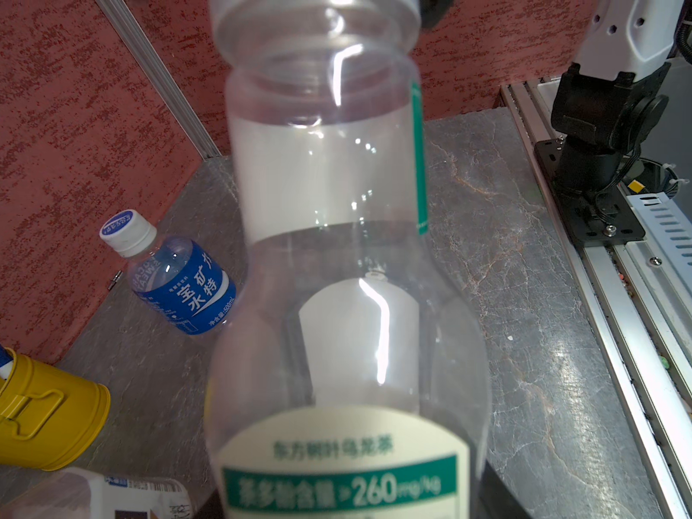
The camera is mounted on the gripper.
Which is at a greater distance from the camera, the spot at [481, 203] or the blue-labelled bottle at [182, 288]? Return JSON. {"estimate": "spot at [481, 203]"}
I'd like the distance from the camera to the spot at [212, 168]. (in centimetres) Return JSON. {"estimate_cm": 72.1}
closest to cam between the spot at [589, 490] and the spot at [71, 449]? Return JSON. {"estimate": "spot at [589, 490]"}
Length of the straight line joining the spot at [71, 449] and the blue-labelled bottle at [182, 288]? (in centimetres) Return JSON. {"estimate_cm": 26.6}
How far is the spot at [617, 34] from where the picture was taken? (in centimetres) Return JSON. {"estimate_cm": 23.7}
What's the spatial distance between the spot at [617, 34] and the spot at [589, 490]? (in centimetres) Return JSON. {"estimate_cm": 35.2}
